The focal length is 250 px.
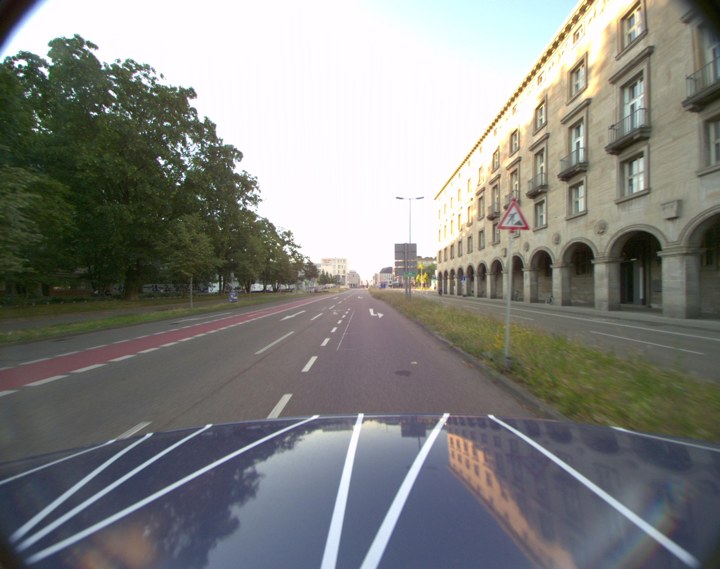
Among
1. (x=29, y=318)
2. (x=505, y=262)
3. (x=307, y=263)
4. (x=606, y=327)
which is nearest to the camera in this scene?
(x=606, y=327)

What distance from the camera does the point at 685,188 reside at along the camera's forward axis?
38.0 feet

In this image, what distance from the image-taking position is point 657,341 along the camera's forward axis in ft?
26.7

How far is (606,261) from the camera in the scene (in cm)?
1537

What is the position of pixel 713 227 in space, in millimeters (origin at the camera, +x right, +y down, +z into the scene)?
(18327, -3114, 13173)

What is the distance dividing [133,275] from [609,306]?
33698 millimetres

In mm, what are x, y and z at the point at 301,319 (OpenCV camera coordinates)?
(-3093, 1681, 13086)

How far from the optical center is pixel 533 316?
1433cm

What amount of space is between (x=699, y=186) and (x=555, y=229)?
28.0 feet

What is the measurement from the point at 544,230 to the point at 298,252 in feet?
141

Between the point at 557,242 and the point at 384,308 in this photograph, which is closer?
the point at 384,308

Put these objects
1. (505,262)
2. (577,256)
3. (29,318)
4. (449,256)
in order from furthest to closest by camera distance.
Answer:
1. (449,256)
2. (505,262)
3. (577,256)
4. (29,318)

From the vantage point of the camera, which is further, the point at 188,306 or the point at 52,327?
the point at 188,306

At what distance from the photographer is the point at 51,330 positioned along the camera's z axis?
10.6 m

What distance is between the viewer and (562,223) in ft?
62.0

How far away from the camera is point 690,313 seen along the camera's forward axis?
459 inches

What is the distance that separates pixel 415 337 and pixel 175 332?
371 inches

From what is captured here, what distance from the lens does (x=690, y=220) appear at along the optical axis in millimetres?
11409

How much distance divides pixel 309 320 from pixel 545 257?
25.3 metres

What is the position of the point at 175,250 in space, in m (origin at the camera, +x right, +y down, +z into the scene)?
(-14.65, -2.92, 19.97)

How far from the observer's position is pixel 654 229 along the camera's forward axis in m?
12.9

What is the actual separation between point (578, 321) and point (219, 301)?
30863 mm

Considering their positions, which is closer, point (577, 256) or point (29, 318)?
point (29, 318)
